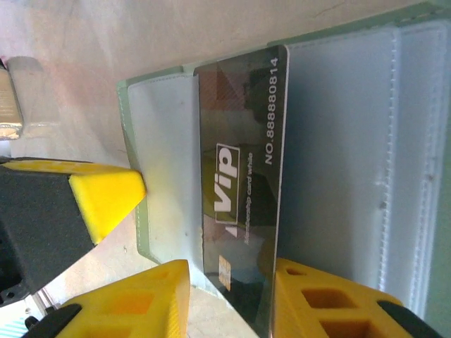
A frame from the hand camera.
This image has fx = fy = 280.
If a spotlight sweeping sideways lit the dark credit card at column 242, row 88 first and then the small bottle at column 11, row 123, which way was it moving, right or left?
left

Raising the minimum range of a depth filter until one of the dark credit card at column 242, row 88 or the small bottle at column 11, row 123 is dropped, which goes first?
the dark credit card

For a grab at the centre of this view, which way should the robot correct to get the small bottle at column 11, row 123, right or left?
left

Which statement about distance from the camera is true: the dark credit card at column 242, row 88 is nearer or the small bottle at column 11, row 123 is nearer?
the dark credit card is nearer

